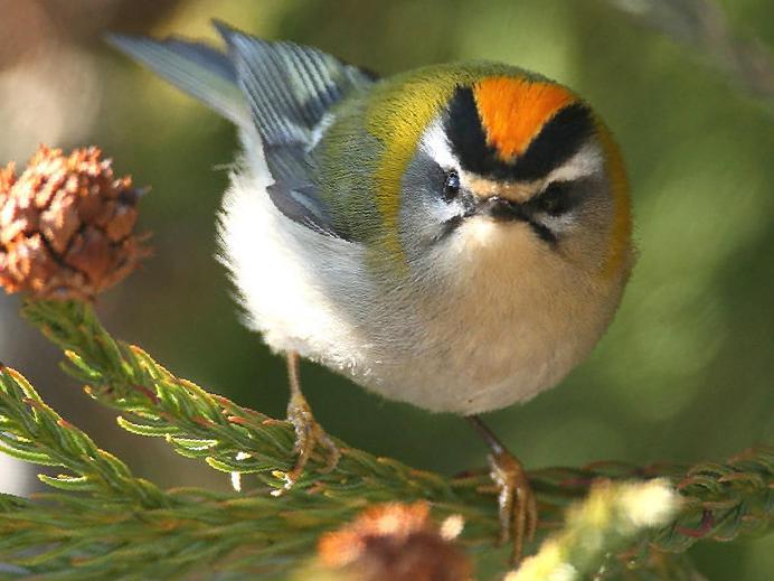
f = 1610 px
- Kindly provide the distance between the spot at pixel (747, 382) and the small songbird at (415, 228). I need it in inches.
- The estimated distance from the small songbird at (415, 228) to the spot at pixel (747, 382) is 2.0 inches.
- Can you tell how far the small songbird is from the camera, in inches?
- Along the camera's viewing axis, the small songbird is 8.1 inches out.
- How far is the spot at pixel (647, 106) from where the picture was taken, in inches?
- In this image, the depth of the spot at pixel (647, 106) is roughly 8.7 inches.
- If I'm looking through this camera, how far away is the spot at pixel (303, 22), in inches?
- Seen from the camera, the spot at pixel (303, 22) lies at a depth of 9.3 inches.
- How much distance separates the camera from the spot at pixel (748, 284), in inches?
- In camera coordinates, the spot at pixel (748, 284) has a depth of 8.5 inches.
